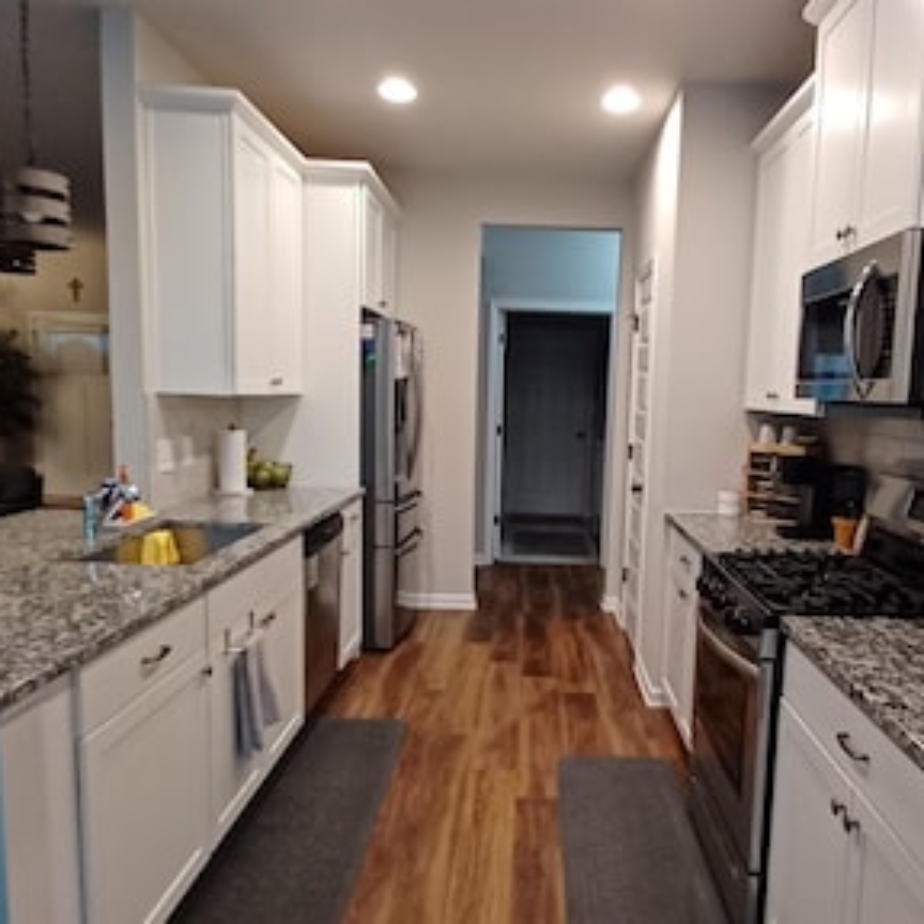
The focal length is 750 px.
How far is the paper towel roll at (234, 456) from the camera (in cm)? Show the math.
Edge pixels: (231, 425), (231, 495)
Physical size ≈ 31.3 cm
Size in pixels = 495 - 425 = 70 px
Depth = focal length · physical size / size in pixels = 750 · 31.3 / 70 = 335.4 cm
